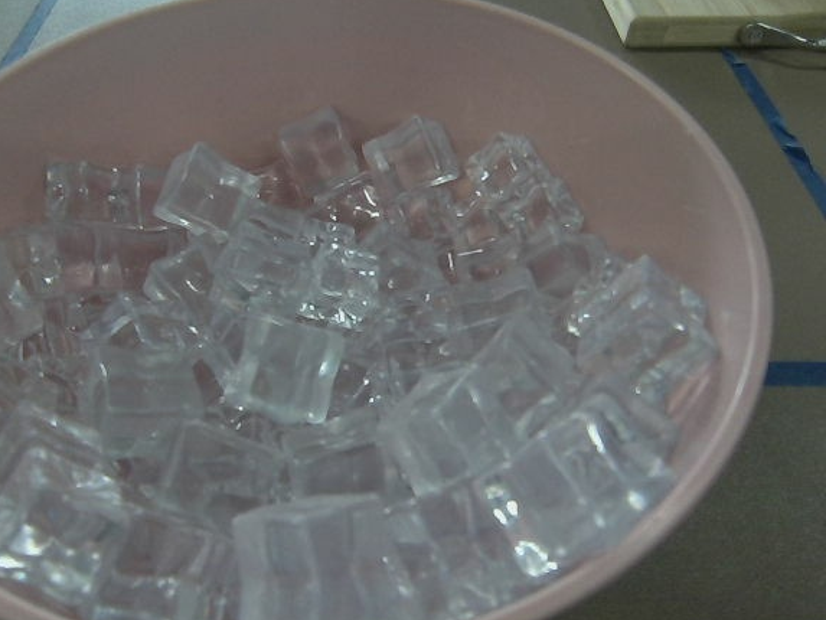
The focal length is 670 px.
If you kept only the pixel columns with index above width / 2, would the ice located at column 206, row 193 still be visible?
no
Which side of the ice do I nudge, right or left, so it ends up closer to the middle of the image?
left
